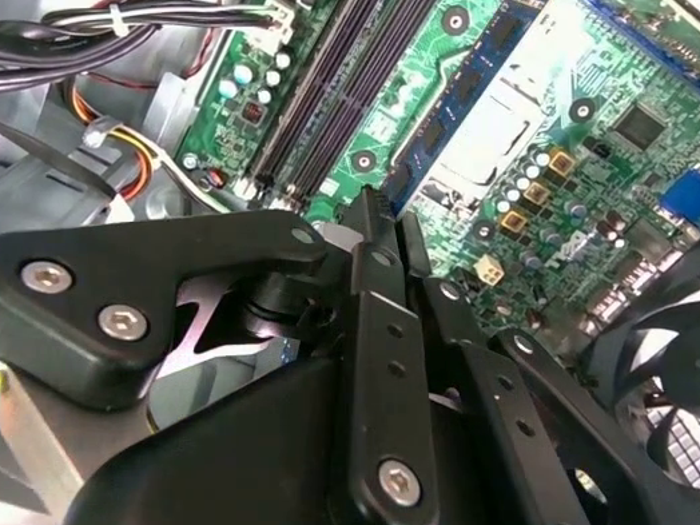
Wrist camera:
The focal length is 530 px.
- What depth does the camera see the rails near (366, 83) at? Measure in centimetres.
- The rails near (366, 83) sits about 23.8 cm away.
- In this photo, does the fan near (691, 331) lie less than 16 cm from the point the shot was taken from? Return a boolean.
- False
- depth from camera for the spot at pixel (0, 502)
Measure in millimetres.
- I'd say 191 mm.
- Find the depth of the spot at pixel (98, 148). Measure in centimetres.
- About 22.5 cm from the camera.
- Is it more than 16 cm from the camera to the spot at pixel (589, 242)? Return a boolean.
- True
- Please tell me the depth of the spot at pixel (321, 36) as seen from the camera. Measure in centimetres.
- The spot at pixel (321, 36) sits about 22.4 cm away.
